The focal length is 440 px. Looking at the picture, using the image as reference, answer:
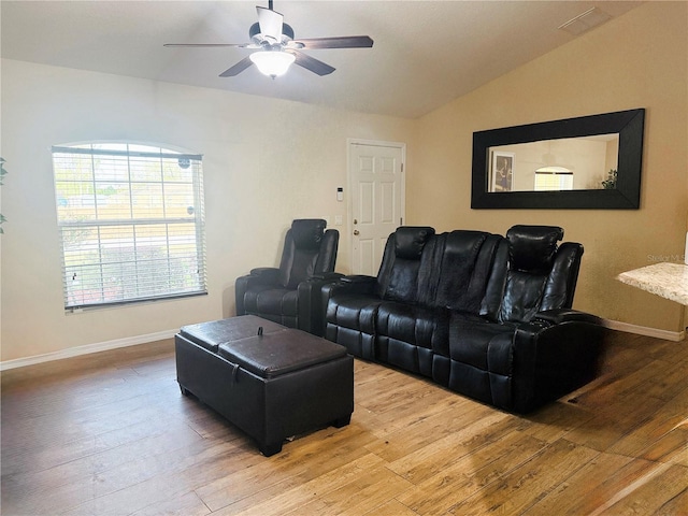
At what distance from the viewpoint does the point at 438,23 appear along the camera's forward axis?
386 centimetres

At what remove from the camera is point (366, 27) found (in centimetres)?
383

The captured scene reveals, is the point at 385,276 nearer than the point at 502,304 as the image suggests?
No

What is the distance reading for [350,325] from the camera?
375 cm

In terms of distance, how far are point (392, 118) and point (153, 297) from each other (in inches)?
150

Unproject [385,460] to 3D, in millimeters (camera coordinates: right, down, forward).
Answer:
(214, 1047, 2287)

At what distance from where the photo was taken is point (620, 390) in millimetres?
3094

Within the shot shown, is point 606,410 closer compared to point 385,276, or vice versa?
point 606,410

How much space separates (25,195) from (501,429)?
3.94m

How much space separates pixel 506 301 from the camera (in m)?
3.38

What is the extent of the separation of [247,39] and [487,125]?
310 centimetres

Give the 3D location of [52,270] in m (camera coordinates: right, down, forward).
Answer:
(-2.48, 0.10, 3.76)

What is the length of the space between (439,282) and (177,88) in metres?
3.09

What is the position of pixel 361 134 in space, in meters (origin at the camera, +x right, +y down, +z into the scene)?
(0.23, -1.60, 5.74)

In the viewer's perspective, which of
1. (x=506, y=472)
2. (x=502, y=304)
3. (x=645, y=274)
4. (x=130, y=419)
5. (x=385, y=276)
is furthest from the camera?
(x=385, y=276)

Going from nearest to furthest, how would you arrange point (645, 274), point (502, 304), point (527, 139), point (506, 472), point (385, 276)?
point (645, 274) < point (506, 472) < point (502, 304) < point (385, 276) < point (527, 139)

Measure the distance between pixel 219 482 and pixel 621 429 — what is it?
2254 millimetres

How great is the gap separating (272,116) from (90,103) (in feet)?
5.95

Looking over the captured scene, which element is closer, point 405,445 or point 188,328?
point 405,445

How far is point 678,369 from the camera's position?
11.3 ft

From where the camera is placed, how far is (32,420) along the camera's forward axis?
273cm

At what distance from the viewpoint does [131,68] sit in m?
3.86

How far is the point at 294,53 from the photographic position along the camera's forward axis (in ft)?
9.20
